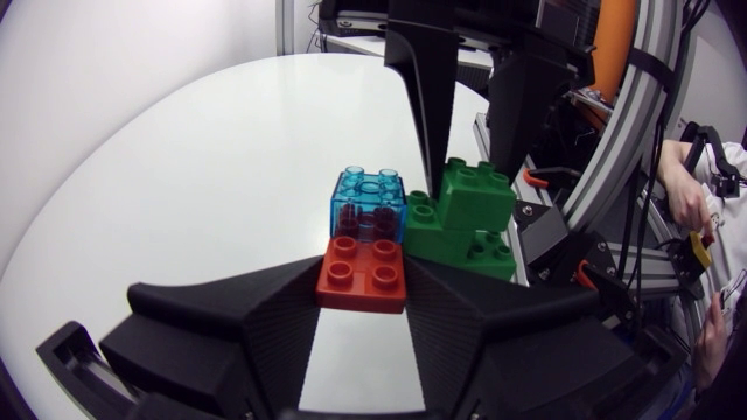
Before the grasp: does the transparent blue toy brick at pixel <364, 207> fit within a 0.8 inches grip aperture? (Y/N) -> N
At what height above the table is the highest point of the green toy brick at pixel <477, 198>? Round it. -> 7 inches
